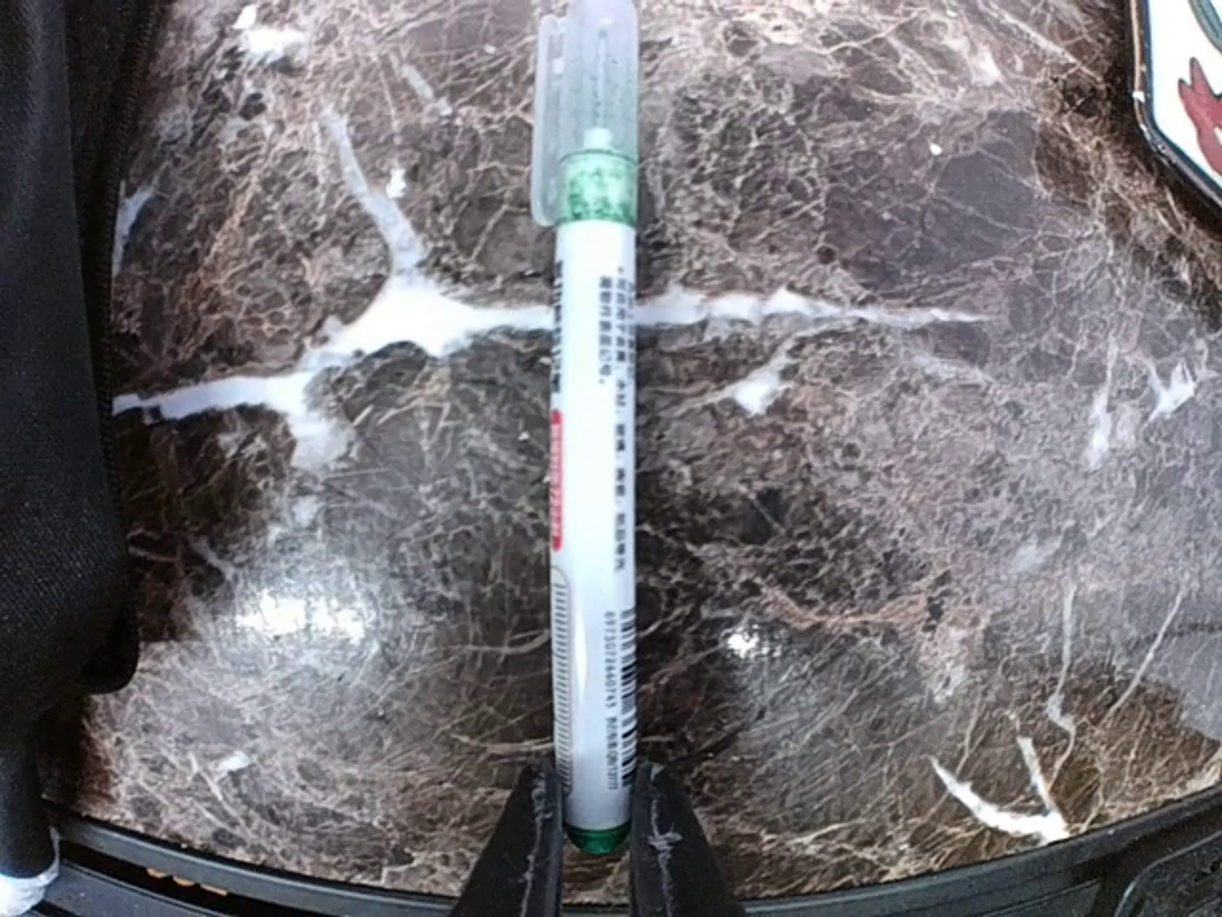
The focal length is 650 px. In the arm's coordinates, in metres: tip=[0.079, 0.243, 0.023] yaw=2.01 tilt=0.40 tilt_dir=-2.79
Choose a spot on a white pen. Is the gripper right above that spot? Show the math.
White pen: at (594, 478)
Where the gripper would land: (593, 750)
Gap right in the picture ≈ -0.001 m
Gap up in the picture ≈ 0.050 m
Picture right, in the arm's axes = (cos(yaw), sin(yaw)) = (cos(2.01), sin(2.01)) = (-0.425, 0.905)
Picture up, in the arm's axes = (-sin(yaw), cos(yaw)) = (-0.905, -0.425)
Move = gap right * picture right + gap up * picture up = -0.001 * (-0.425, 0.905) + 0.050 * (-0.905, -0.425) = (-0.045, -0.022) m
Target = tip + move = (0.079, 0.243) + (-0.045, -0.022) = (0.034, 0.221) m
Distance to move = sqrt((-0.045)^2 + (-0.022)^2) = 0.050 m
Lined up (within 0.02 m)? 0.050 >= 0.02, so no
